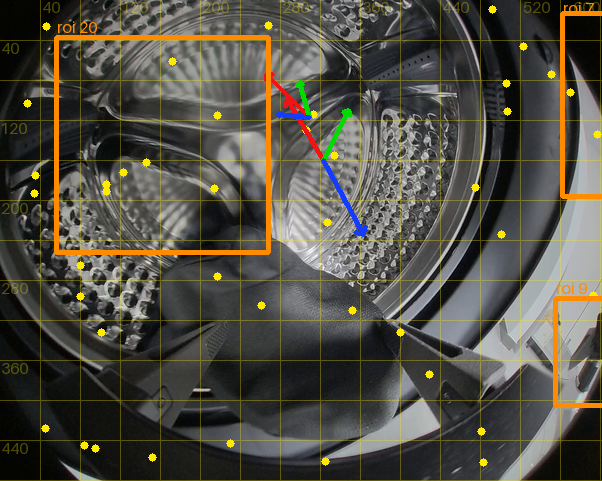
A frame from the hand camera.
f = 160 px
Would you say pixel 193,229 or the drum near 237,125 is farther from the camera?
pixel 193,229
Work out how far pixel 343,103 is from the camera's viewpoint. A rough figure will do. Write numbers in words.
two hundred fifteen millimetres
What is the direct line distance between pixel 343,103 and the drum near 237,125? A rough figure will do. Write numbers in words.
one hundred seventy-five millimetres
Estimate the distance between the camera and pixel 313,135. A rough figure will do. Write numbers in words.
two hundred thirty-one millimetres
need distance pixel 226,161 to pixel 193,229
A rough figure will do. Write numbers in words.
one hundred twenty-five millimetres
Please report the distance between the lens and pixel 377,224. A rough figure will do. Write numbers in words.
three hundred four millimetres
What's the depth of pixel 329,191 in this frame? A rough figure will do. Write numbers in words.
three hundred seventeen millimetres
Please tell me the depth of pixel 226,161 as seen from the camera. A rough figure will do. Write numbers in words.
two hundred three millimetres
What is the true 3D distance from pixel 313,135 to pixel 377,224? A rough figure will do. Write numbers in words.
two hundred three millimetres
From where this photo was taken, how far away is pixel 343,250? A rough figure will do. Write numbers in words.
three hundred fifty-three millimetres
